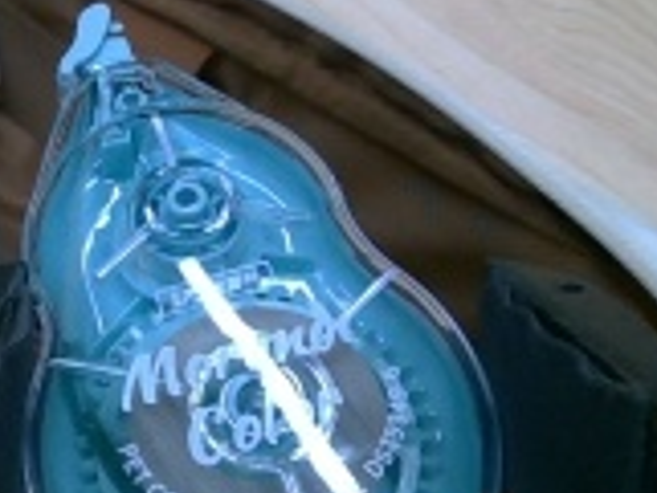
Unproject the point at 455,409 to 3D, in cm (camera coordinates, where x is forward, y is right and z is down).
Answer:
(8.6, 1.1, 1.5)

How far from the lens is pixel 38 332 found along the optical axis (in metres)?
0.085

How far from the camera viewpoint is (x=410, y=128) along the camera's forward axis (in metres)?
0.161

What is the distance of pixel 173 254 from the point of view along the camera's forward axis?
0.088 metres

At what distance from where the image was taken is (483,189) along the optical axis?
0.159 meters

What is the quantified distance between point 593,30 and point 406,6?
57 mm

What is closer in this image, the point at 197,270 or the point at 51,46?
the point at 197,270

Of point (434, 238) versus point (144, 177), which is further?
point (434, 238)

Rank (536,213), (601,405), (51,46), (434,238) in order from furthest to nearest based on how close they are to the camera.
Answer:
(51,46), (434,238), (536,213), (601,405)

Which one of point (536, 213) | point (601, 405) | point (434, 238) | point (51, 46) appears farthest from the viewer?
point (51, 46)

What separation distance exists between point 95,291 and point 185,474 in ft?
0.068

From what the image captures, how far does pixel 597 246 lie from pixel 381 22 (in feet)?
0.521

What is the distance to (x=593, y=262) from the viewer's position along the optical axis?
0.495 feet

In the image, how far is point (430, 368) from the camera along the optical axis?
3.43 inches

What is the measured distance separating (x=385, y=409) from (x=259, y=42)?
0.100 meters

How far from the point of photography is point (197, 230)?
0.293 feet

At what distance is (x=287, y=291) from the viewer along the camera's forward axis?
0.286 ft

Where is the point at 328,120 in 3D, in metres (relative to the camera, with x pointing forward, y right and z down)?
(0.173, -0.001, -0.024)

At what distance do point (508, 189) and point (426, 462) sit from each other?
7.9 centimetres

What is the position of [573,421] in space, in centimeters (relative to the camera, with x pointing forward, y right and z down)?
(8.0, 2.0, 1.5)

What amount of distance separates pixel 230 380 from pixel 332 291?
13mm

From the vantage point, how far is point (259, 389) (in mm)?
83
